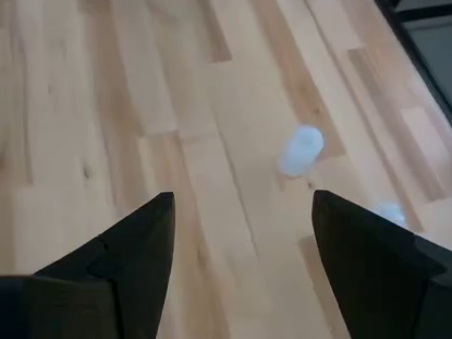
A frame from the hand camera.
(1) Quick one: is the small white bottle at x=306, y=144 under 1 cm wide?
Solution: No
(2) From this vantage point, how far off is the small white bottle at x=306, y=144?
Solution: Approximately 32.8 cm
